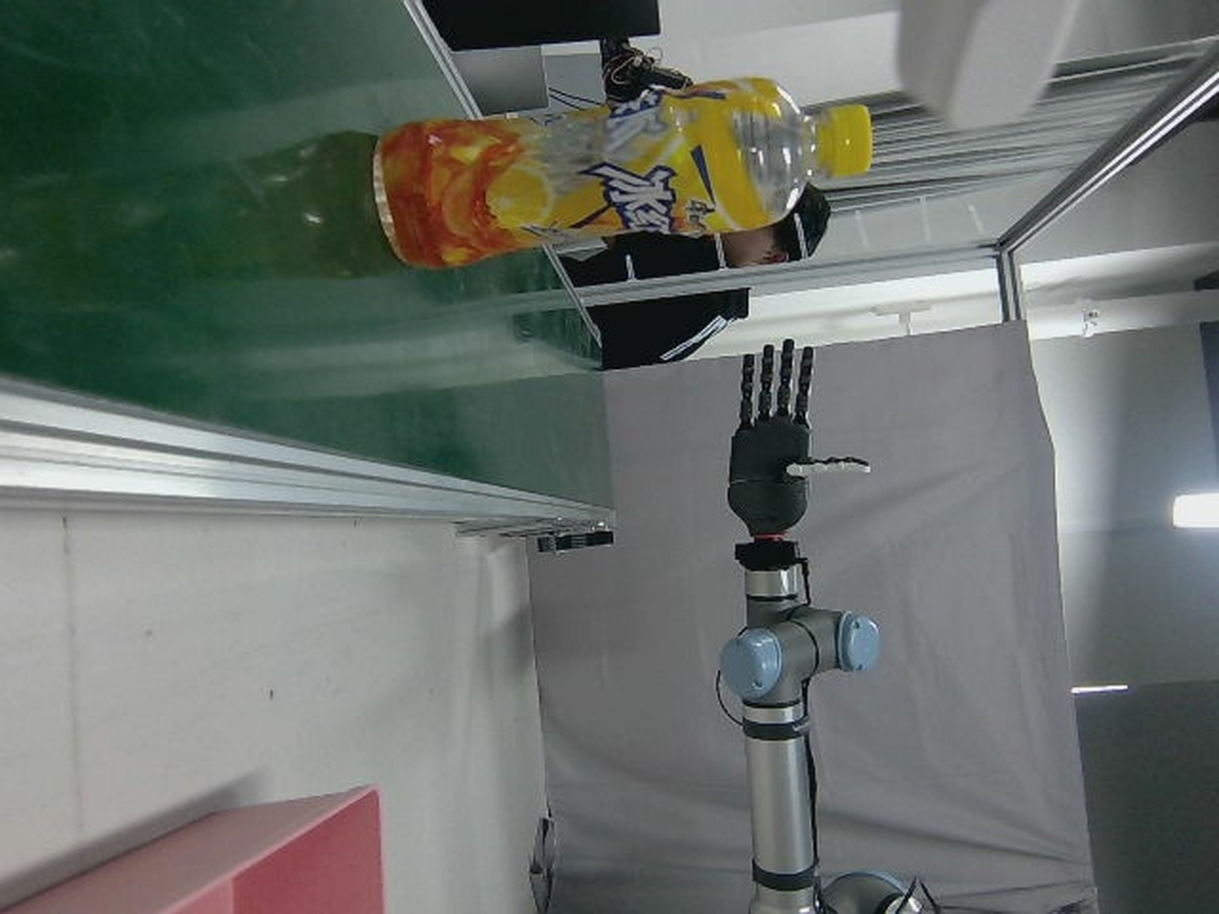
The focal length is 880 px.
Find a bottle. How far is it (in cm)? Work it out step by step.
Position in the image: (713, 157)
Opposite edges: (616, 107), (631, 230)
Size in the image = √((631 - 616)² + (230 - 107)²) = 124 px
Actual size ≈ 5.2 cm
Depth = focal length · actual size / size in the image = 880 · 5.2 / 124 = 36.9 cm
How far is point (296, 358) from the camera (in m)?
0.295
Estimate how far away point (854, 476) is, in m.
1.551
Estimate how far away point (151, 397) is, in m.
0.212
